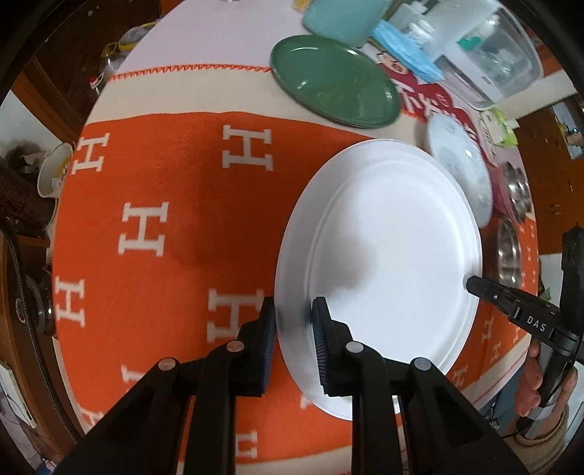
The photo places the spot at 333,243 at a depth of 13.7 cm.
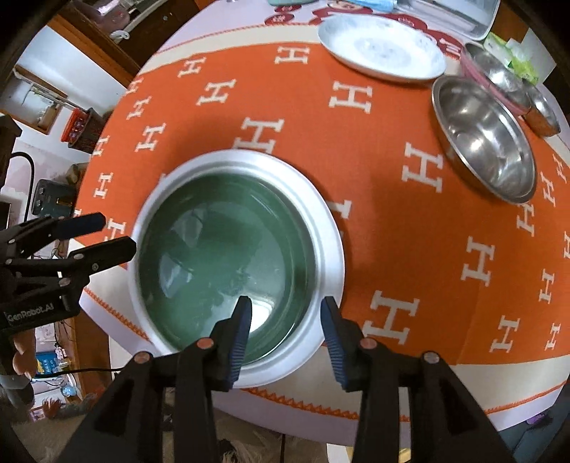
The photo places the spot at 465,228 at a depth of 16.2 cm.
